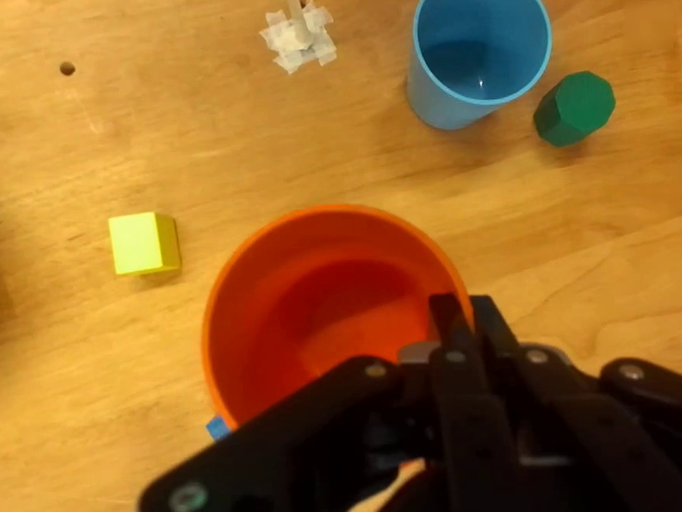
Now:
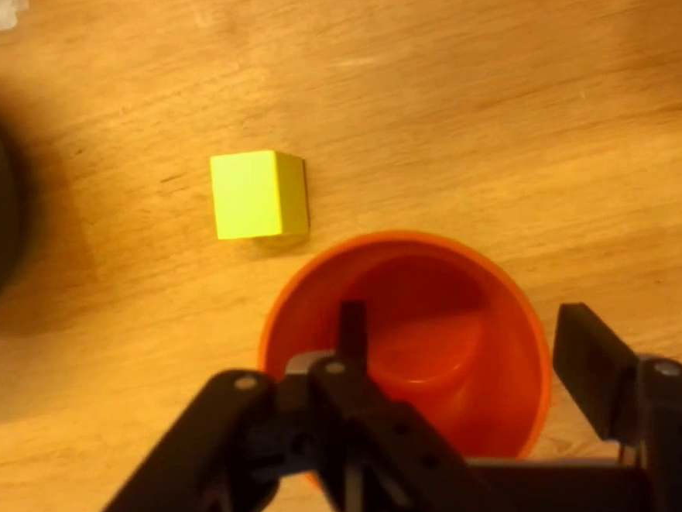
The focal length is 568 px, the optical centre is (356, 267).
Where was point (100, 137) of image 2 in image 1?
[18, 210]
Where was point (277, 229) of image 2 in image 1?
[160, 266]
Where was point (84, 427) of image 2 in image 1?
[7, 434]
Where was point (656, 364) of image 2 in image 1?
on the gripper
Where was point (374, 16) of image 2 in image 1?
[216, 125]
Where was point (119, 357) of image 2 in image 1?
[36, 374]
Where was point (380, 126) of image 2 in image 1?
[226, 194]
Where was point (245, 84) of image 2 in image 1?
[129, 170]
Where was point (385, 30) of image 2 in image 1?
[224, 134]
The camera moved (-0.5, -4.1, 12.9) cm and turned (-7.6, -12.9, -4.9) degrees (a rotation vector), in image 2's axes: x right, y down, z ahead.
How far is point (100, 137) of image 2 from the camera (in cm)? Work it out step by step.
Match in image 1: (18, 210)
Lens distortion: small
Corrected for the turn = (18, 210) rotated by (7.6, 12.9, 4.9) degrees = (176, 120)
Shift in x = 176 - 100 = 76 px
Pixels from centre = 176 - 356 = -180 px
Depth = (focal length * move right - pixels from centre * move ahead) / shift = (568 * (-0.5) - (-180) * 12.9) / 76 = (-284 - (-2322)) / 76 = 2038 / 76 = 26.8 cm
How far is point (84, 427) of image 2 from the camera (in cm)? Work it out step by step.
Match in image 1: (7, 434)
Lens distortion: small
Corrected for the turn = (7, 434) rotated by (7.6, 12.9, 4.9) degrees = (162, 321)
Shift in y = 321 - 427 = -106 px
Pixels from centre = 321 - 267 = 54 px
Depth = (focal length * move down - pixels from centre * move ahead) / shift = (568 * (-4.1) - 54 * 12.9) / (-106) = (-2328.8 - 696.6) / (-106) = -3025.4 / (-106) = 28.5 cm
